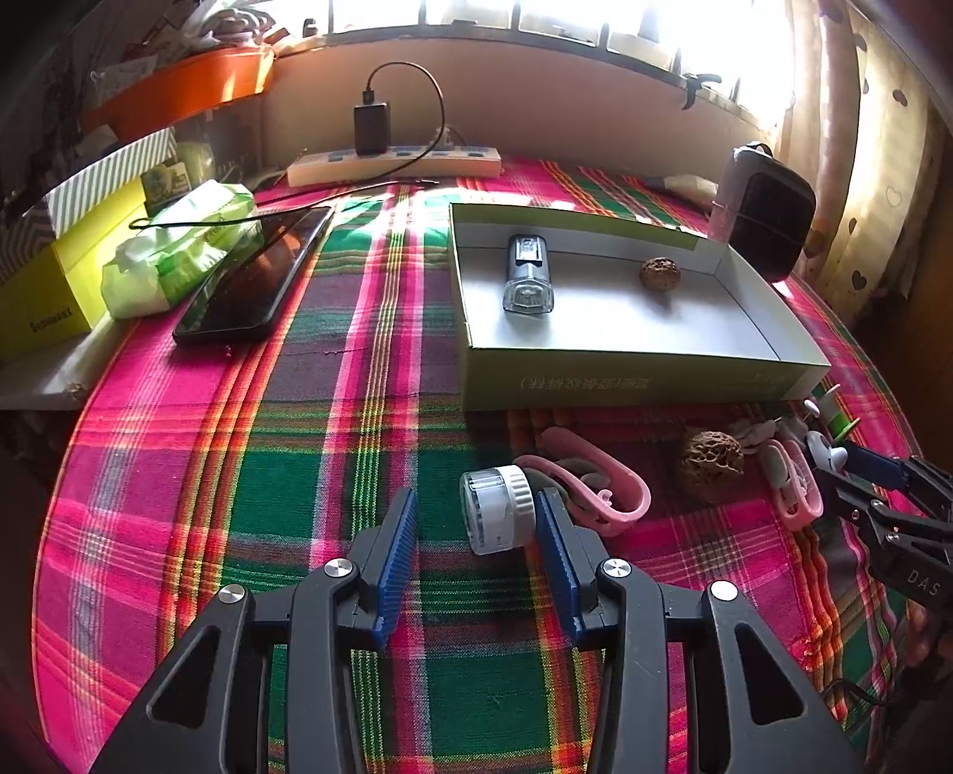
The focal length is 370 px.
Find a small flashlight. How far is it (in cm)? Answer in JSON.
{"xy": [526, 272], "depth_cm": 18.5}
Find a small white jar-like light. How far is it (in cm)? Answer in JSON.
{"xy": [496, 509], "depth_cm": 10.3}
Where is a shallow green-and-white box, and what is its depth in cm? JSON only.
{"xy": [644, 375], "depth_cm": 14.3}
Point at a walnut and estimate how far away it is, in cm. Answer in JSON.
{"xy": [660, 274], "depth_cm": 21.5}
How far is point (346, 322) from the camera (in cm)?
18.6
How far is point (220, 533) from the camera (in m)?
0.109
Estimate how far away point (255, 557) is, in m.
0.107
